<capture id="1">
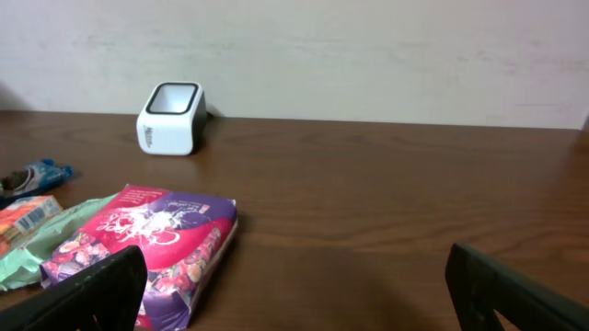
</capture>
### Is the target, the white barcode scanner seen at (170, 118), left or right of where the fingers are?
Left

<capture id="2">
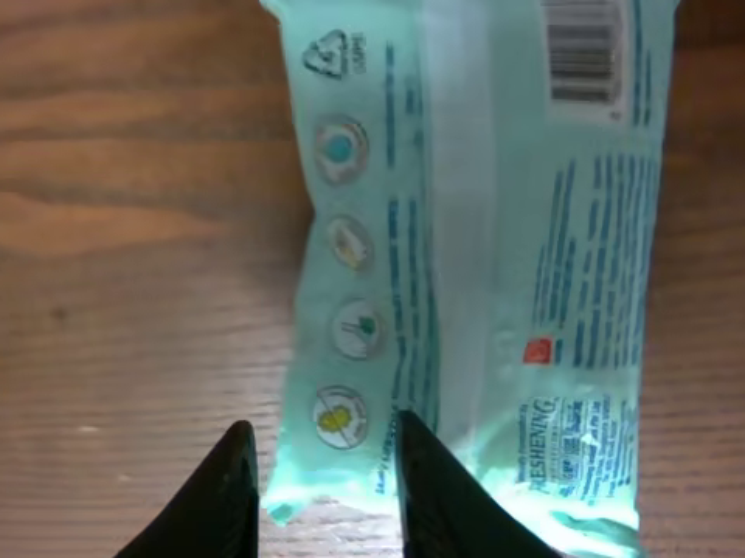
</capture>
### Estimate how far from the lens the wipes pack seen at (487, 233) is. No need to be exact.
About 0.10 m

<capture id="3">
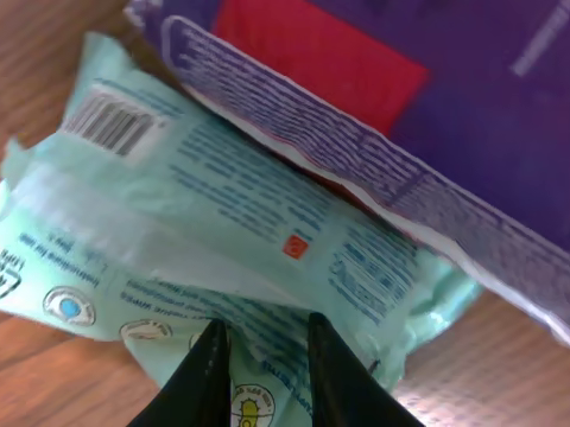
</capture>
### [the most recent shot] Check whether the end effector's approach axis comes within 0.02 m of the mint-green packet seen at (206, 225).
No

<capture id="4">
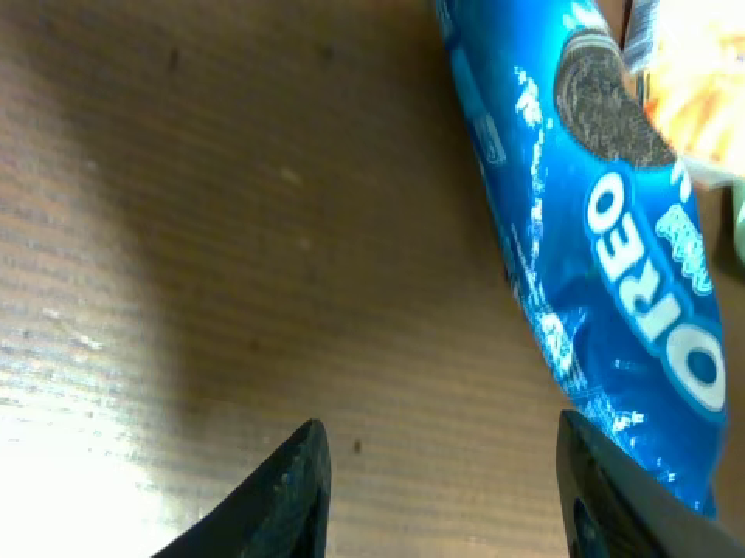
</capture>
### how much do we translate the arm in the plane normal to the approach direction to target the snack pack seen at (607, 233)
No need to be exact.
0.05 m to the right; 0.03 m up

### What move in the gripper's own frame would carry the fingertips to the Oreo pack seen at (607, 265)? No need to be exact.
0.05 m to the right; 0.02 m up; 0.05 m forward

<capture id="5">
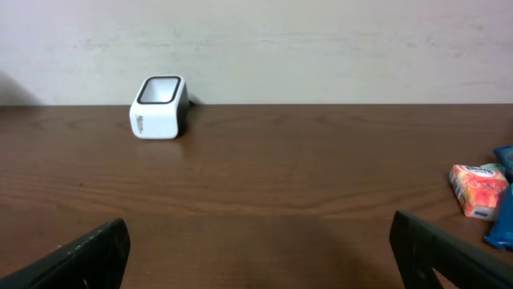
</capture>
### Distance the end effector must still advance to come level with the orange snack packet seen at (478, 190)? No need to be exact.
About 0.18 m

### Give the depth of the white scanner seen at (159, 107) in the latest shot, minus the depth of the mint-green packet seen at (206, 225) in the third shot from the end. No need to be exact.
0.36 m

